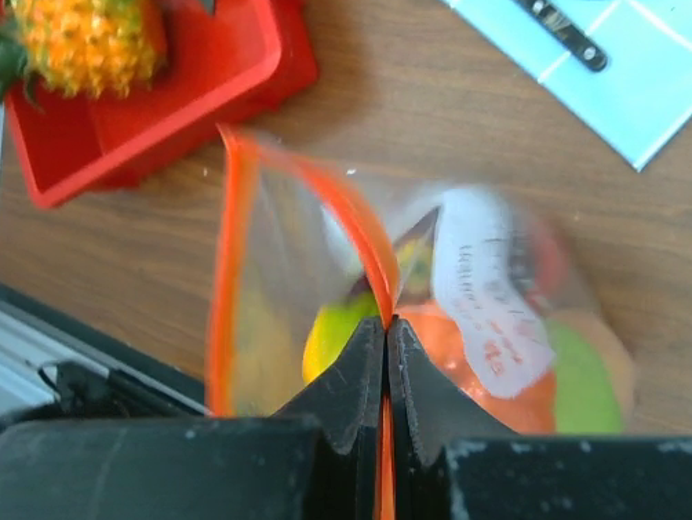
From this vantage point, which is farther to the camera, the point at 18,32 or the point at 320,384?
the point at 18,32

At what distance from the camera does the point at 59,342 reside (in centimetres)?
62.1

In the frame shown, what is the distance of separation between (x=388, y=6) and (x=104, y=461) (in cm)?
42.4

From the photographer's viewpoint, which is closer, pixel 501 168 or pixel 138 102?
pixel 501 168

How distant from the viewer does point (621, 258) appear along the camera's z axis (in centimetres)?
33.7

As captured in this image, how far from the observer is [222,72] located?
47.8cm

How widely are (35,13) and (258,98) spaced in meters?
0.18

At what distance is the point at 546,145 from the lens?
0.35 meters

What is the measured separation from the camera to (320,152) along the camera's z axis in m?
0.44

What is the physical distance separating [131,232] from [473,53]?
1.224 feet

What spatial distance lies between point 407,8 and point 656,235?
0.778ft

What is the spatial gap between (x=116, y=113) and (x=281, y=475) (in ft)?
1.91

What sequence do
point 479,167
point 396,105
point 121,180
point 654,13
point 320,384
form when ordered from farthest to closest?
point 121,180 → point 396,105 → point 479,167 → point 654,13 → point 320,384

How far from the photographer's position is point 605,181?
33.8 cm

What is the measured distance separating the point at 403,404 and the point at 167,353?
50.0cm

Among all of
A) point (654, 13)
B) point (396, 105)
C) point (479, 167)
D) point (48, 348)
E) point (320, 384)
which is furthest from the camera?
point (48, 348)

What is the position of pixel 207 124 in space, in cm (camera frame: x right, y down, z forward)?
(-10.7, -10.5, 43.3)

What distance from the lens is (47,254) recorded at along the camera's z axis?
628mm

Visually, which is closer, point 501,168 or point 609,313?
point 609,313

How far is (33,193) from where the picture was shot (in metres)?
0.50

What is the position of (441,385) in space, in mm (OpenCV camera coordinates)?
(17, 23, 96)

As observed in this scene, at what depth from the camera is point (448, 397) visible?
9.0cm

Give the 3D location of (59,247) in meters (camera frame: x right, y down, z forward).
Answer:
(-0.311, -0.013, 0.615)
